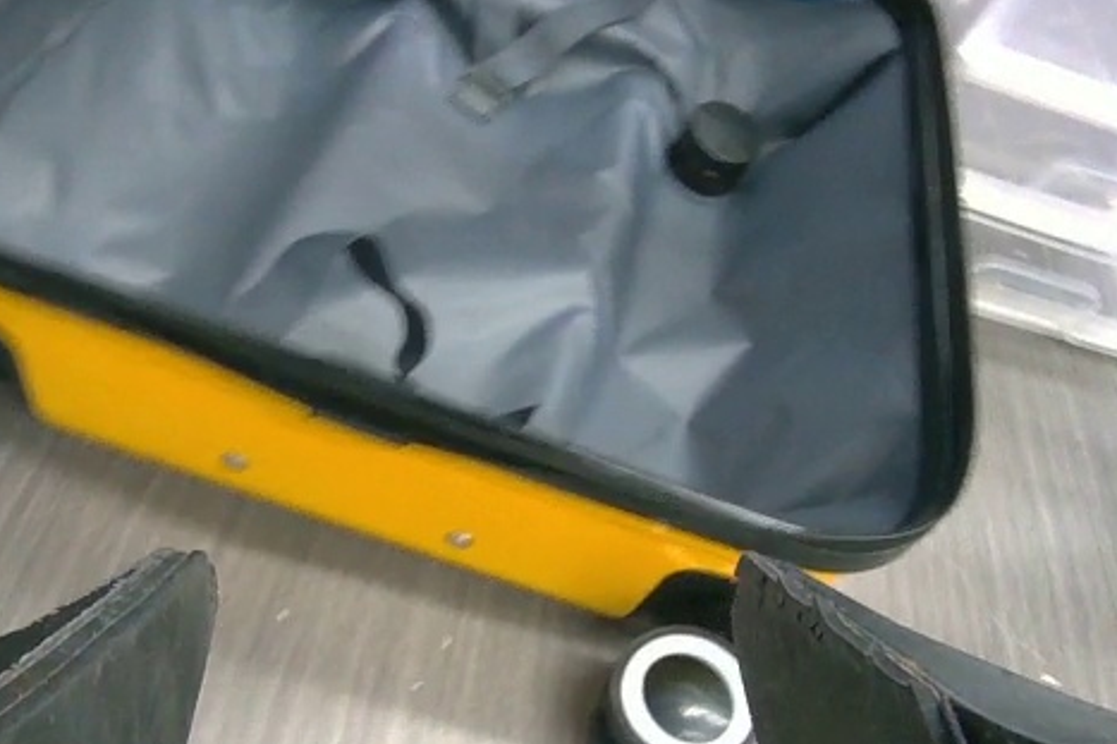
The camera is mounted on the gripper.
To increase the gap between the luggage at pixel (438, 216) and the small black round cap at pixel (711, 156) by moving only the luggage, do I sweep it right or left in the image?
Left.

Someone faces the lens and wants the small black round cap at pixel (711, 156). Starting from the luggage, which way should they reach, their left or right?
Left.

